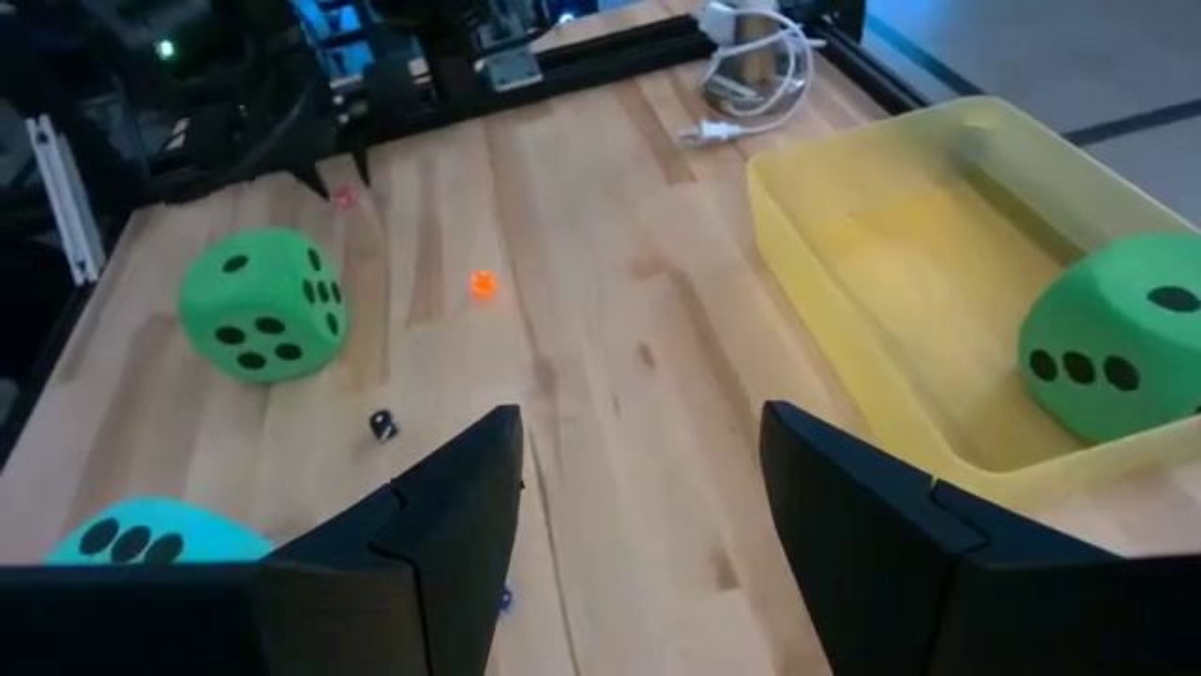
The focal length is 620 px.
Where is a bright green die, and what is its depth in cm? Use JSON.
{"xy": [259, 290], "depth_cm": 38.0}
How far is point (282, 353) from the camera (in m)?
0.41
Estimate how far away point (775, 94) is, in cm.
54.6
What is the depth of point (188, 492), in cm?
38.1
